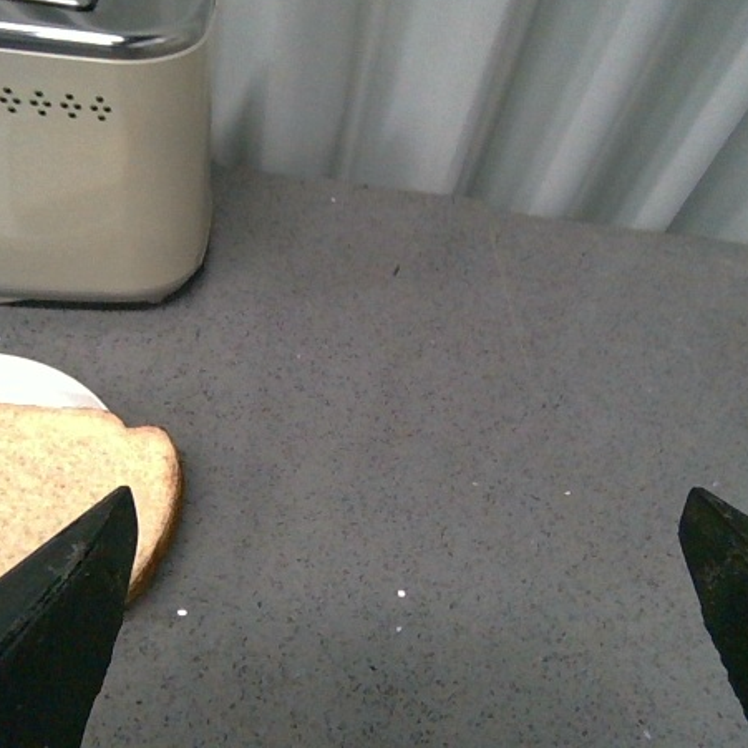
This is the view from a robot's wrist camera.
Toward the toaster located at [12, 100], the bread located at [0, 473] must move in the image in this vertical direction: up.
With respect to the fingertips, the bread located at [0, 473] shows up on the left side of the frame.
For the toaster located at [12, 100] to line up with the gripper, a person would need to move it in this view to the right.
